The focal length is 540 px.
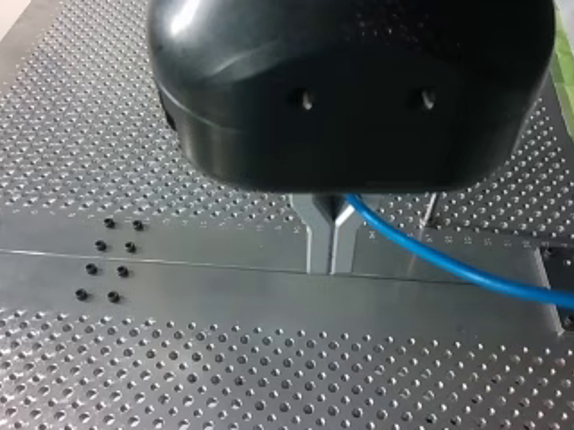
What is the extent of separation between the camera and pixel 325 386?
18.00 inches

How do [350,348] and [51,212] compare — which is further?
[51,212]

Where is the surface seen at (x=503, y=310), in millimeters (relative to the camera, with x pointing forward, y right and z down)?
(511, 204, 91)

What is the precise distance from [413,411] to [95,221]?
368mm

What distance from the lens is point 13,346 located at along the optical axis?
48.1cm

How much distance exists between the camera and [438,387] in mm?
458

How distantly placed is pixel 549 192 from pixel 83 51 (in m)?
0.653

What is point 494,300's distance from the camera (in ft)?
1.705

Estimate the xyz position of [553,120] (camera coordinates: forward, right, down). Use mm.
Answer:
(707, 343, -121)

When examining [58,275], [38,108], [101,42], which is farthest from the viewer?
[101,42]

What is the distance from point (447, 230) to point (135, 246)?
326 mm

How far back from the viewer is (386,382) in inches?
18.14

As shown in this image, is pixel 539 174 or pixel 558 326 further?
pixel 539 174

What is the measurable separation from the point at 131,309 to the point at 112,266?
0.058 meters

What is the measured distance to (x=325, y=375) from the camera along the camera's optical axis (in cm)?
46.6

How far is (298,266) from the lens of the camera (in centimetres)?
54.4

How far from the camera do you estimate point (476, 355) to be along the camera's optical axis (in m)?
0.480

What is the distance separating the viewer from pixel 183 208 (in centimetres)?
59.3

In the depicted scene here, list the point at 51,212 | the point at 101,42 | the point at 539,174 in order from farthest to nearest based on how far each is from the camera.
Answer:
the point at 101,42 > the point at 539,174 > the point at 51,212

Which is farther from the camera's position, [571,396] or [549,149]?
[549,149]

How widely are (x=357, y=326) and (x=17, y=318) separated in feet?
1.021

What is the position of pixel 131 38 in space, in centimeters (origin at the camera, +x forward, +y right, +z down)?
(82.4, -23.1, -26.3)

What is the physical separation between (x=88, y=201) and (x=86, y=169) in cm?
5.3
